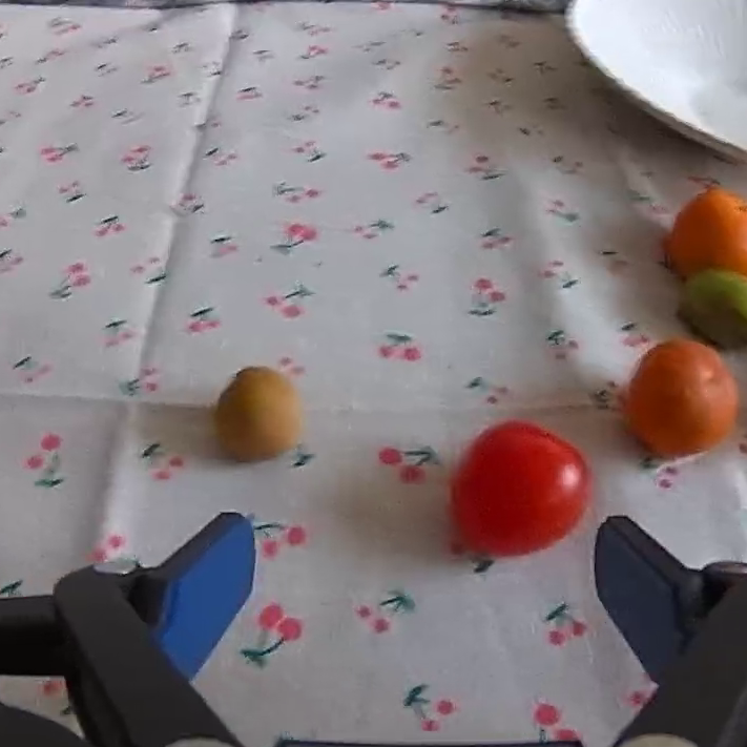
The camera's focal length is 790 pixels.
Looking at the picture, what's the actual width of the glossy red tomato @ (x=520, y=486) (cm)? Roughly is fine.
4 centimetres
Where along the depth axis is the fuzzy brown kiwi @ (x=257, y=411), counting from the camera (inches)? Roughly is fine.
9 inches
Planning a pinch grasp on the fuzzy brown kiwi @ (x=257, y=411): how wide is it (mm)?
27 millimetres
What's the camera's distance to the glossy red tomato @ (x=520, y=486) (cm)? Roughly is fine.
21 centimetres
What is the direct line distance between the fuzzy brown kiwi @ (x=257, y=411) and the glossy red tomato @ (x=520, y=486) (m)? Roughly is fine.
0.08 metres
